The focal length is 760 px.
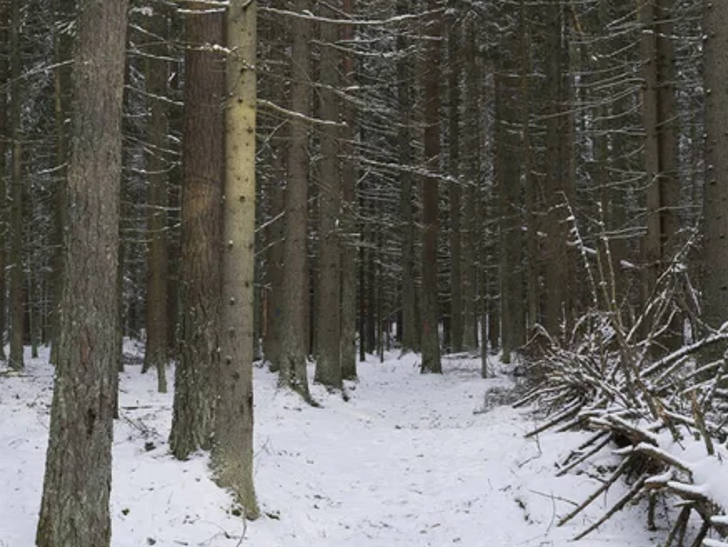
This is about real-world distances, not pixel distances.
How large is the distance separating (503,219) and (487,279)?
38.6 ft

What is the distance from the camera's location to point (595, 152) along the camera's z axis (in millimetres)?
23029

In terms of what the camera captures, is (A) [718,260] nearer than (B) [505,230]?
Yes

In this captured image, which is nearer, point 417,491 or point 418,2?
point 417,491

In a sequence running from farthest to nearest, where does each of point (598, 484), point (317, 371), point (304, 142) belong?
point (317, 371), point (304, 142), point (598, 484)

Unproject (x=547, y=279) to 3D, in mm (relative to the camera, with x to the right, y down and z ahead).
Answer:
(4825, 155, 19980)

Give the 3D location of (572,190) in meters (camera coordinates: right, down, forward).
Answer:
(5.16, -2.04, 18.83)

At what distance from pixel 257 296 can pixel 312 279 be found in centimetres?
574

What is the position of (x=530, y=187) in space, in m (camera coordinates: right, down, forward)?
(4.59, -2.36, 20.96)

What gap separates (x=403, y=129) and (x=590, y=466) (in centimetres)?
1587

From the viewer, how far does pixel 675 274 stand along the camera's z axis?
8.87 m

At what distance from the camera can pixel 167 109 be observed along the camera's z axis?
19.2 meters

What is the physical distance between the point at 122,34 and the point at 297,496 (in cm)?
550

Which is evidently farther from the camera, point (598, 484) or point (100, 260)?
point (598, 484)

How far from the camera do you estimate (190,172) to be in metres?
9.18

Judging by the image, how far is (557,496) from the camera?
7.84 metres

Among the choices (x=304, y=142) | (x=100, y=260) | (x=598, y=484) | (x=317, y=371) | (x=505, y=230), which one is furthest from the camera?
(x=505, y=230)

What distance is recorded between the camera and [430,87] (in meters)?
22.4

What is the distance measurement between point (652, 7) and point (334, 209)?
25.0 feet

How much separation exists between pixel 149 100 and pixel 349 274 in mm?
8185

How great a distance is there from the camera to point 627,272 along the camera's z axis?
15.6 m

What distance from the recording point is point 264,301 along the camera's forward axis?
111ft

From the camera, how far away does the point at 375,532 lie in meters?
8.19
